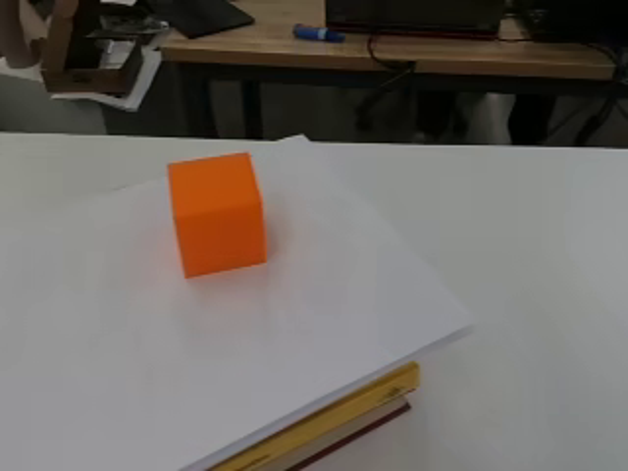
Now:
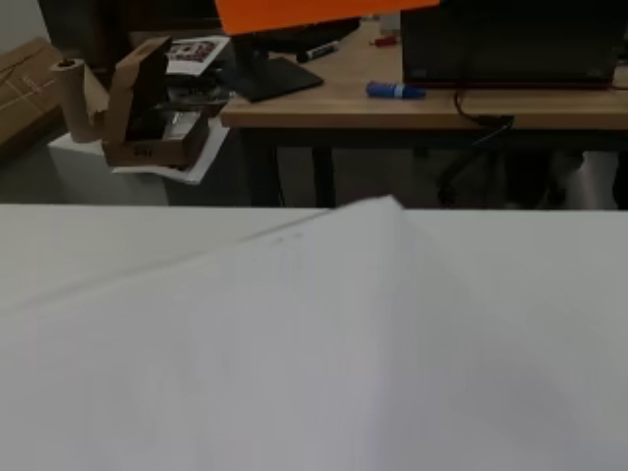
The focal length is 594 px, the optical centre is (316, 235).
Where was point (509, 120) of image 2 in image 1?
[411, 65]
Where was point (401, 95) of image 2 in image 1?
[323, 37]
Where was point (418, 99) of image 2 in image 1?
[338, 42]
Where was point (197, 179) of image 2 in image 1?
[133, 106]
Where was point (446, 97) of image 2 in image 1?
[361, 41]
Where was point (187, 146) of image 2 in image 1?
[123, 74]
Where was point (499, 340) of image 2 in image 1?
[382, 235]
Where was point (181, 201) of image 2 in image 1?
[119, 129]
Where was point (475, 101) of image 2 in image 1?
[385, 46]
